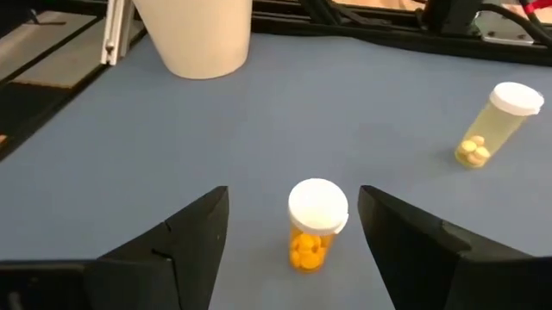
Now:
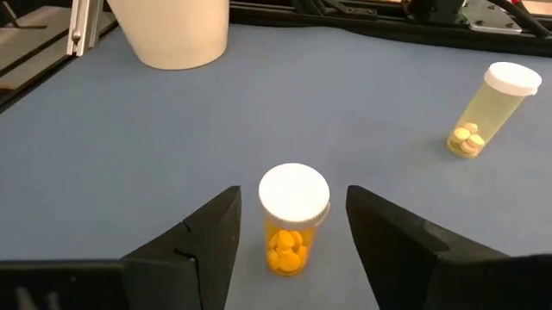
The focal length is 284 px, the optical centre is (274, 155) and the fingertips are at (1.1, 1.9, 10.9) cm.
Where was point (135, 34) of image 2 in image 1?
[163, 42]
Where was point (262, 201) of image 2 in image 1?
[290, 209]
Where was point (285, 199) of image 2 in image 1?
[308, 208]
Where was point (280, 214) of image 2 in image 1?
[304, 222]
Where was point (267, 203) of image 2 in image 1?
[294, 211]
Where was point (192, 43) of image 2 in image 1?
[216, 52]
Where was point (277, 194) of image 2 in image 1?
[301, 203]
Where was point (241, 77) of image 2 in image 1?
[263, 86]
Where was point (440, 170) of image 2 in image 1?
[448, 180]
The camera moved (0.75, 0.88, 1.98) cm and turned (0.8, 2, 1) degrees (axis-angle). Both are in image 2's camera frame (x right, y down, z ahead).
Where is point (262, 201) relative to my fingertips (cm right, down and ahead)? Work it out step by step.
Match in image 1: (290, 209)
Lens distortion: small
With the camera's turn undone = (290, 209) rotated by (-0.8, -2, -1) degrees = (281, 213)
Parallax in x = 281 − 262 = 19 px
Pixels from centre = 281 − 274 = 7 px
Depth = (focal length × move right − pixels from centre × move ahead) / parallax = (284 × 0.75 − 7 × 1.98) / 19 = (213 − 13.86) / 19 = 199.14 / 19 = 10.5 cm
Right of the camera = (x − centre x) × depth / focal length = (262 − 274) × 10.5 / 284 = -0.4 cm
Down from the camera = (y − centre y) × depth / focal length = (201 − 155) × 10.5 / 284 = 1.7 cm
Offset = (right, down, depth) − fingertips = (-0.4, 1.7, 10.5) − (1.1, 1.9, 10.9) = (-1.5, -0.2, -0.4) cm
Between the fingers? yes
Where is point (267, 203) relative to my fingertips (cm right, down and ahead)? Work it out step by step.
Match in image 1: (294, 211)
Lens distortion: small
With the camera's turn undone = (294, 211) rotated by (-0.8, -2, -1) degrees = (285, 215)
Parallax in x = 285 − 267 = 18 px
Pixels from centre = 285 − 274 = 11 px
Depth = (focal length × move right − pixels from centre × move ahead) / parallax = (284 × 0.75 − 11 × 1.98) / 18 = (213 − 21.78) / 18 = 191.22 / 18 = 10.6 cm
Right of the camera = (x − centre x) × depth / focal length = (267 − 274) × 10.6 / 284 = -0.3 cm
Down from the camera = (y − centre y) × depth / focal length = (203 − 155) × 10.6 / 284 = 1.8 cm
Offset = (right, down, depth) − fingertips = (-0.3, 1.8, 10.6) − (1.1, 1.9, 10.9) = (-1.4, -0.1, -0.3) cm
Between the fingers? yes
